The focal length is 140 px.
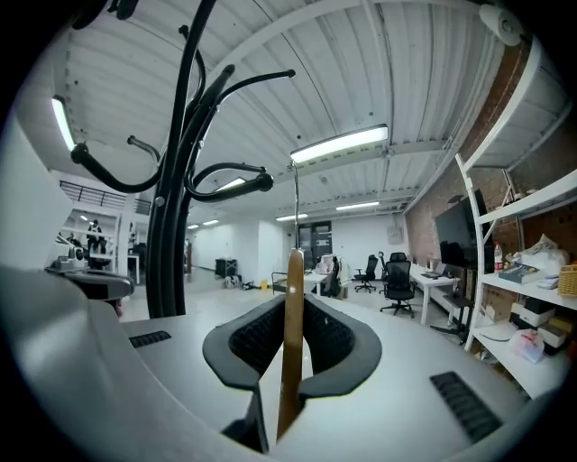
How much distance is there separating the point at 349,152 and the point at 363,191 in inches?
73.97

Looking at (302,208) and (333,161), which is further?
(302,208)

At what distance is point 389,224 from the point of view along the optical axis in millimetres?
4420

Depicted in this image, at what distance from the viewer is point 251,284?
14.607 feet

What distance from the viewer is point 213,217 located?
203.65 inches

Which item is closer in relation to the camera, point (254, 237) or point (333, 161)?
point (333, 161)

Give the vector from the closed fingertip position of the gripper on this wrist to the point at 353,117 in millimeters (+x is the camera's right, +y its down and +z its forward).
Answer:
(790, -1489, 1270)

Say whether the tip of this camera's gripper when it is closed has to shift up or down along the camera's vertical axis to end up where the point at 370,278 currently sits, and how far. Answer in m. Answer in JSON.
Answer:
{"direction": "down", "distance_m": 1.464}

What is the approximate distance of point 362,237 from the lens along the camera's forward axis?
485.0 centimetres

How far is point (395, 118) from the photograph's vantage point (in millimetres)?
1252

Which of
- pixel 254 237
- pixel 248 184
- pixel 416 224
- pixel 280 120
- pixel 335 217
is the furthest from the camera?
pixel 335 217

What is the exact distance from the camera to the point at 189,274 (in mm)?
4991

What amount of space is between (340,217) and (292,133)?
401.1cm

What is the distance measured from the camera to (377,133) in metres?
1.179

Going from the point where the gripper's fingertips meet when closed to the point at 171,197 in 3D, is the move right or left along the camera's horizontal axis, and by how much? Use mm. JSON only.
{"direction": "left", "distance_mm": 149}

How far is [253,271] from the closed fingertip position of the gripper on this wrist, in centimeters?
481.7

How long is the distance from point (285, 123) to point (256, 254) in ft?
12.881

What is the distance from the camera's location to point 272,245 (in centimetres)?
499.3

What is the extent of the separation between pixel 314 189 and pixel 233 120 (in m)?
2.597

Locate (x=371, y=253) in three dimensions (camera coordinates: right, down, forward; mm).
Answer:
(2950, 907, 4640)

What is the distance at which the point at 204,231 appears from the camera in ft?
19.040

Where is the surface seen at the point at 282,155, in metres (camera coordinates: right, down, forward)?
(-0.186, -1.296, 2.226)

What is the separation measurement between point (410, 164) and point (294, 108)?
8.354 ft

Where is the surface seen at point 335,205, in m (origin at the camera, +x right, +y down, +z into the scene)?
(1.376, -0.763, 4.233)

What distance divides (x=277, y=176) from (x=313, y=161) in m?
0.881

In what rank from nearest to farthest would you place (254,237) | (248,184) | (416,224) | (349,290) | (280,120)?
1. (248,184)
2. (280,120)
3. (416,224)
4. (349,290)
5. (254,237)

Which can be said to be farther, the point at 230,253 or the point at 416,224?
the point at 230,253
